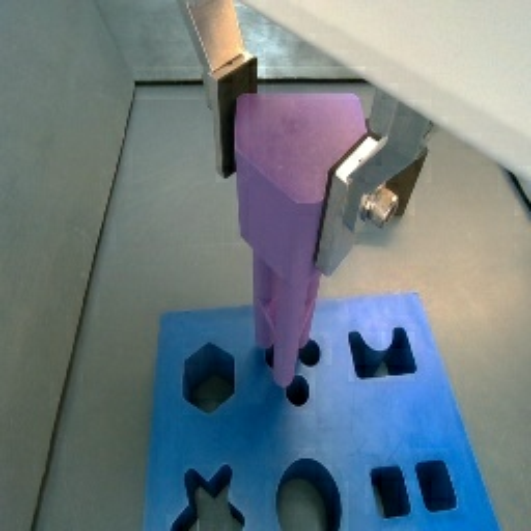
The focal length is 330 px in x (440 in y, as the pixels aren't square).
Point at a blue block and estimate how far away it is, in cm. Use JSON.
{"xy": [378, 420], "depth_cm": 23.6}
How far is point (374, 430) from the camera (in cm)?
23.3
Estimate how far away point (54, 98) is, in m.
0.362
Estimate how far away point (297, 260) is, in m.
0.154
